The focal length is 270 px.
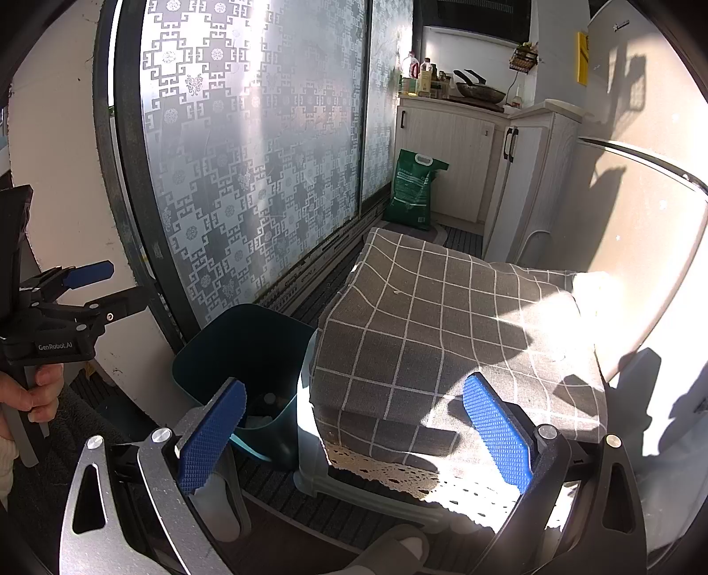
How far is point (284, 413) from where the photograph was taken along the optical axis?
338 mm

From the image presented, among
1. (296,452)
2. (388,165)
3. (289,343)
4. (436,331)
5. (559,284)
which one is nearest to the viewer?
(436,331)

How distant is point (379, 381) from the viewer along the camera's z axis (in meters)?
0.198

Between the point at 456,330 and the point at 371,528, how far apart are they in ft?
1.556

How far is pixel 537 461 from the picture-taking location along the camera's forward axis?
0.053m

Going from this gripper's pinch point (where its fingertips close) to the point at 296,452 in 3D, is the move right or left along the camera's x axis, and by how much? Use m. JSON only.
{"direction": "left", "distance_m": 0.105}

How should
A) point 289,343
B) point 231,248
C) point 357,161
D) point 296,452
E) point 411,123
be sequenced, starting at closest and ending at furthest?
point 296,452, point 289,343, point 231,248, point 357,161, point 411,123

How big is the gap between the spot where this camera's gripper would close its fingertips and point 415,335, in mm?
109

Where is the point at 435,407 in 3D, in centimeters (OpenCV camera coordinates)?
(5.9, 7.9, 18.0)

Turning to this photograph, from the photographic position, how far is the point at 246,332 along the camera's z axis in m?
0.523

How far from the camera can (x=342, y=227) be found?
1112 mm

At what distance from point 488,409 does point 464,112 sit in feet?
4.913

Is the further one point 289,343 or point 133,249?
point 289,343

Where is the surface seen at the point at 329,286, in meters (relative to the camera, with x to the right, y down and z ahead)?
(-0.093, -0.042, 1.015)

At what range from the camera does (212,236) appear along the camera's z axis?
51.0 cm

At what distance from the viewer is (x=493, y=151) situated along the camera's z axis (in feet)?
3.709

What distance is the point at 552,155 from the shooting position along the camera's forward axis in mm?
411

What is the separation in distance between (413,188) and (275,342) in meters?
1.169

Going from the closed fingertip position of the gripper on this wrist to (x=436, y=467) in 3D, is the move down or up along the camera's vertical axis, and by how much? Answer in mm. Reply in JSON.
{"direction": "down", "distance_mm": 111}

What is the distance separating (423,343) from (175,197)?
1.553 ft

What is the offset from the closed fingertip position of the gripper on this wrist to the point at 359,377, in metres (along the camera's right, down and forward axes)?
(0.003, 0.024, 0.073)

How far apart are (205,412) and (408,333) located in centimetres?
17.9

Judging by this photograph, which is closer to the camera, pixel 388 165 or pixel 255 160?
pixel 255 160

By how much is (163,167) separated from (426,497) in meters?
0.589

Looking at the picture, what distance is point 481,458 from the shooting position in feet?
0.559

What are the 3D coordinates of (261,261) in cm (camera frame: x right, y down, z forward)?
(-25.1, -10.0, 70.0)

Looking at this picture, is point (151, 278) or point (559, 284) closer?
point (559, 284)
